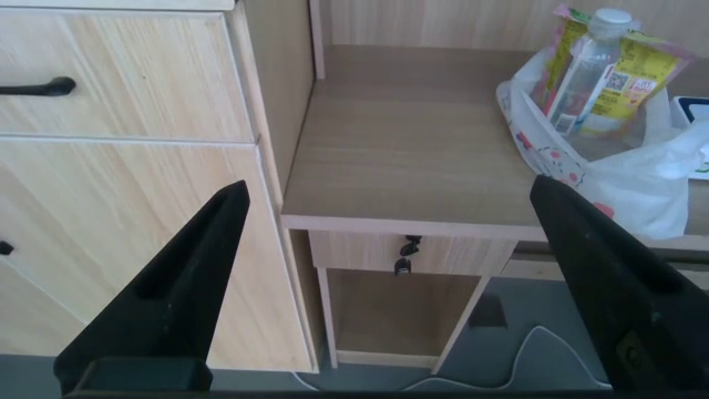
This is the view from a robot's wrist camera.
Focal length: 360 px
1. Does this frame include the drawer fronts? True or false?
true
